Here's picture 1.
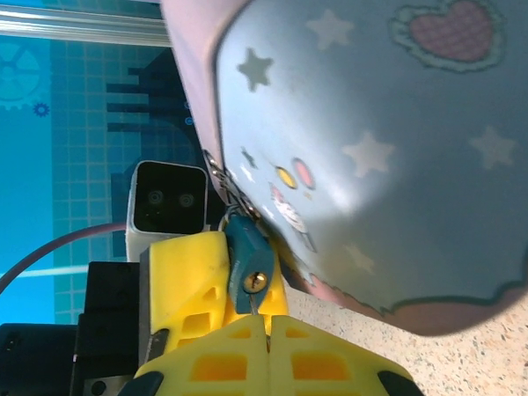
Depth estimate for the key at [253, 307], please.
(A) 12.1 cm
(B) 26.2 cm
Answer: A
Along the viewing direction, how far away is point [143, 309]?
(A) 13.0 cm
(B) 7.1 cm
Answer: A
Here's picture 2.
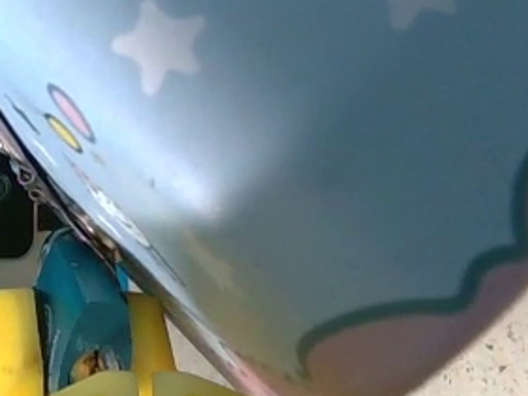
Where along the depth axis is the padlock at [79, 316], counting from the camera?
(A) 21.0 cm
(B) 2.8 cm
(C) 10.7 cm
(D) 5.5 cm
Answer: C
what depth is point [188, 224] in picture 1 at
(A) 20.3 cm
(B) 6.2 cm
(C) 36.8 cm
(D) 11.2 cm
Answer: A
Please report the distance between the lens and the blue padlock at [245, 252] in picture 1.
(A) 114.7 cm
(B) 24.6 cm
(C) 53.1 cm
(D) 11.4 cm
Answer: D
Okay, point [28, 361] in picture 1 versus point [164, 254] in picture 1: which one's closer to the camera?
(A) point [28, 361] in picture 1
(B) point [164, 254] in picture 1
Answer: B
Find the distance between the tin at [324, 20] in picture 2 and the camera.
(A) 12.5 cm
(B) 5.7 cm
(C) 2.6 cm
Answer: B
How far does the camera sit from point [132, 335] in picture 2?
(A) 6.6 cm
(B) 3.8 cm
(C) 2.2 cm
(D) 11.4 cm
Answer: D
